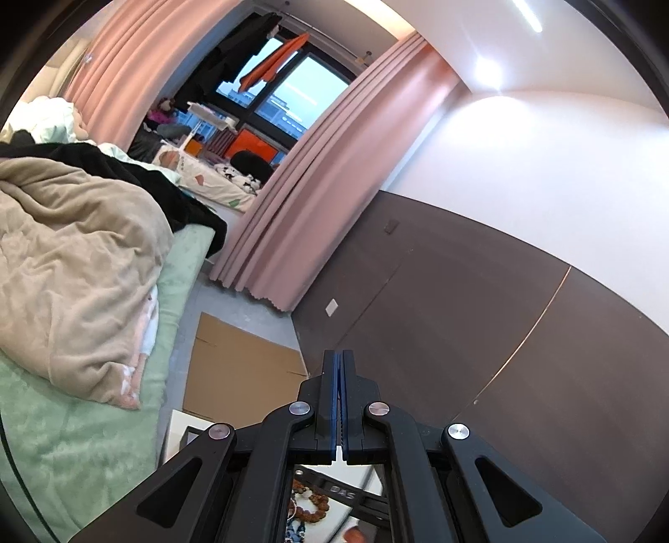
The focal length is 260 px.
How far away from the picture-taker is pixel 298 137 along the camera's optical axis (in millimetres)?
2266

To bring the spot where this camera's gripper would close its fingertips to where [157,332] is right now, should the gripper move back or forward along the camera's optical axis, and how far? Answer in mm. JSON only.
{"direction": "forward", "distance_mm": 319}

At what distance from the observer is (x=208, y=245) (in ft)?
3.366

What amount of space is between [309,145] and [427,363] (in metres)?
1.355

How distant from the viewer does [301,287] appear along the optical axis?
1.812 meters

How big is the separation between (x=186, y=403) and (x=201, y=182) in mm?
1299

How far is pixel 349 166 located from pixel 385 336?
1101 mm

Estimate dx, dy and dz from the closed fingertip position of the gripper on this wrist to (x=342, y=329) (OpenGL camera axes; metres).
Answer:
(0.031, -0.180, -1.276)

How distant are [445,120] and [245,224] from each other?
1678 millimetres

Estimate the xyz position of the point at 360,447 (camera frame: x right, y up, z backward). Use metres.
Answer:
(0.007, -0.046, -0.065)

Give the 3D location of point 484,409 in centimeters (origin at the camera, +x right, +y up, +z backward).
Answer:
(46.2, -37.4, -64.4)

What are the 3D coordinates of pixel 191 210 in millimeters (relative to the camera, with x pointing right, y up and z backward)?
(-668, 368, -1008)

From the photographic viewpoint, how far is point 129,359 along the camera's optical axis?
0.321m

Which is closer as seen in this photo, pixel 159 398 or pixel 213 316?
pixel 159 398

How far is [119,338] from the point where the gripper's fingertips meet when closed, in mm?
429

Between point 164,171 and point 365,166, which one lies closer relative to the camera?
point 164,171

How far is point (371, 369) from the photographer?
3.641 ft

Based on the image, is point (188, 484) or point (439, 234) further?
point (439, 234)

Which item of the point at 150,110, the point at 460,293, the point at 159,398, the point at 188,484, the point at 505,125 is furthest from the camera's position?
the point at 150,110

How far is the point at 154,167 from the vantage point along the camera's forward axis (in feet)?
3.316

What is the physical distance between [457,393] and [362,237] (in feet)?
3.817

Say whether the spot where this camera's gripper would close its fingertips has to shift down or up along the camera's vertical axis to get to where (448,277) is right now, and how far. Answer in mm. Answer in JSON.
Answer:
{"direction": "up", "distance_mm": 90}

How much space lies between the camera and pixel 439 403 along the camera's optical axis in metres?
0.785

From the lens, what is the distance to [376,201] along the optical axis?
173.0 centimetres

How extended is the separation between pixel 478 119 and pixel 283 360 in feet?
6.622

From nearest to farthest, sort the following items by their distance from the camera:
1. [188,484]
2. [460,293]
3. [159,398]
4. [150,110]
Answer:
[188,484] → [159,398] → [460,293] → [150,110]

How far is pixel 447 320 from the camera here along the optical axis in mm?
920
